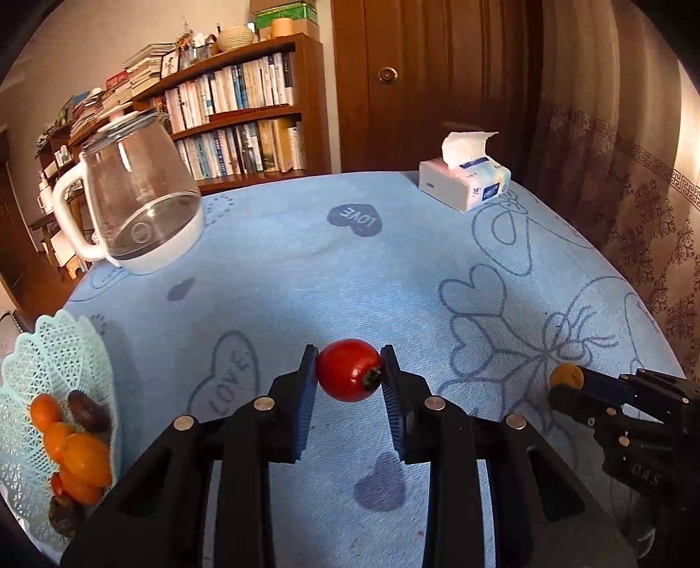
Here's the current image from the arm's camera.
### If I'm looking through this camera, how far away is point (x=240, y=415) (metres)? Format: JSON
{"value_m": 0.068}

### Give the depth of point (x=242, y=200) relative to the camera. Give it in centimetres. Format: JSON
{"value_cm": 36.9}

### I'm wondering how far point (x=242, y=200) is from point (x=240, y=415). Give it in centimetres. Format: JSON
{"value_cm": 36.7}

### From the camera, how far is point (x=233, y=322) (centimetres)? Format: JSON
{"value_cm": 21.0}

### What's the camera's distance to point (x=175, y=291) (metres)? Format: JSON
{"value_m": 0.235}

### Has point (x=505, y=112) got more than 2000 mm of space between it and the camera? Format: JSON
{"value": false}

